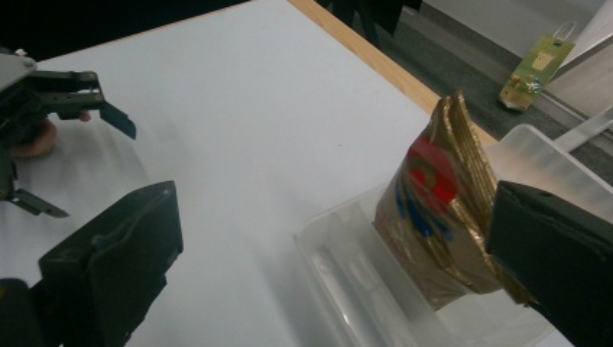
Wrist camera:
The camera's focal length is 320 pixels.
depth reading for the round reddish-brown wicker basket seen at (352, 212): Round reddish-brown wicker basket not visible.
bin (x, y): (347, 275)
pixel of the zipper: Not found.
packet visible: Yes.
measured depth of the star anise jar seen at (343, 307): Not in the image.
